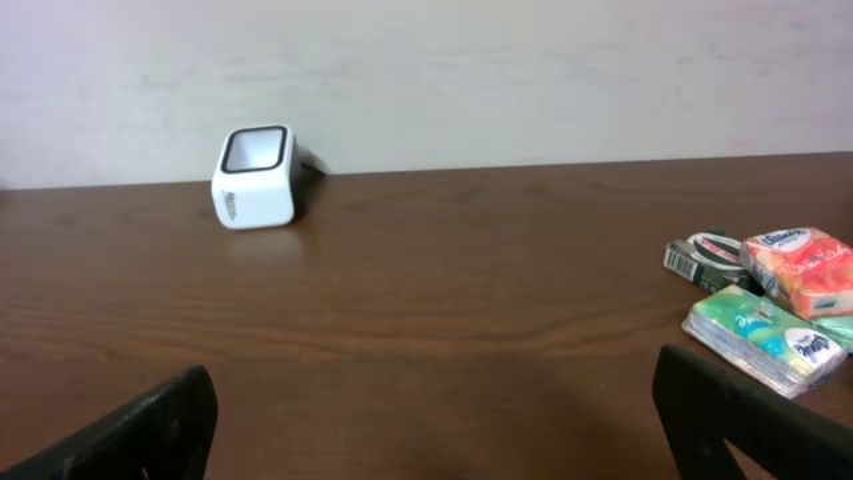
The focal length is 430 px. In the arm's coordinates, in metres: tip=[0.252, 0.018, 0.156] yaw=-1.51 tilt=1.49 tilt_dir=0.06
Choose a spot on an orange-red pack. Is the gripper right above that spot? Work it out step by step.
Orange-red pack: pixel (795, 259)
Spot straight below the gripper: below the picture
Error right in the picture ≈ 0.259 m
Error up in the picture ≈ 0.197 m
Picture right, in the arm's axes = (cos(yaw), sin(yaw)) = (cos(-1.51), sin(-1.51)) = (0.061, -0.998)
Picture up, in the arm's axes = (-sin(yaw), cos(yaw)) = (0.998, 0.061)
Move = error right × picture right + error up × picture up = 0.259 × (0.061, -0.998) + 0.197 × (0.998, 0.061) = (0.212, -0.246) m
Target = tip + move = (0.252, 0.018) + (0.212, -0.246) = (0.464, -0.228) m
Length of the move = √(0.212² + (-0.246)²) = 0.325 m
Lined up (within 0.02 m)? 0.325 ≥ 0.02, so no
